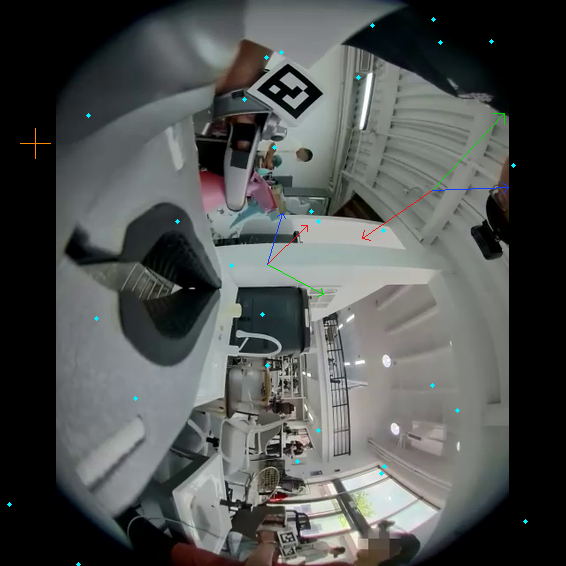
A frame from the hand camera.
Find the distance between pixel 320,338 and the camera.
539 centimetres

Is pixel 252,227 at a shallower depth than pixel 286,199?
Yes

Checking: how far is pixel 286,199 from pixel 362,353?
629 centimetres

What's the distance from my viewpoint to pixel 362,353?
499 centimetres

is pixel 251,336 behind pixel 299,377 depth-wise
No

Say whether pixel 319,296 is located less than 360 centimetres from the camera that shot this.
Yes

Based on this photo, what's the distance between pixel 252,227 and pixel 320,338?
522 centimetres

